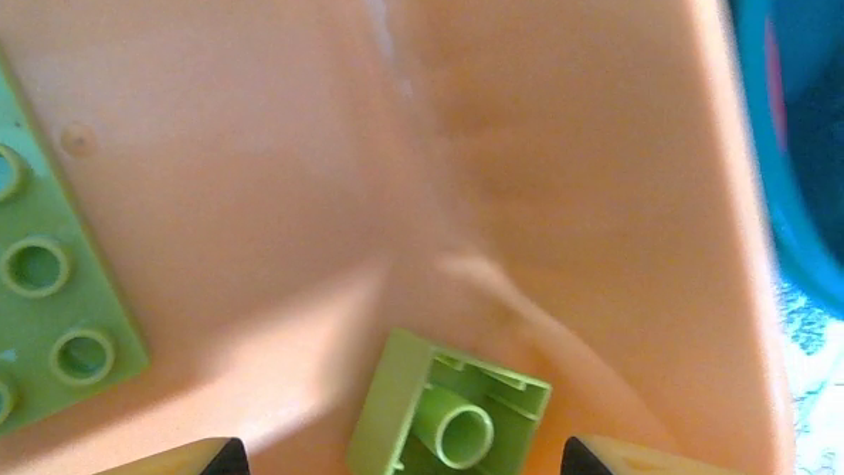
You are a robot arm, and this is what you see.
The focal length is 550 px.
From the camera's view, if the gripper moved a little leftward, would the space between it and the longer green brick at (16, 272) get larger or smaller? smaller
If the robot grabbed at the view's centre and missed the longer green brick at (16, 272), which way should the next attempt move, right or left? left
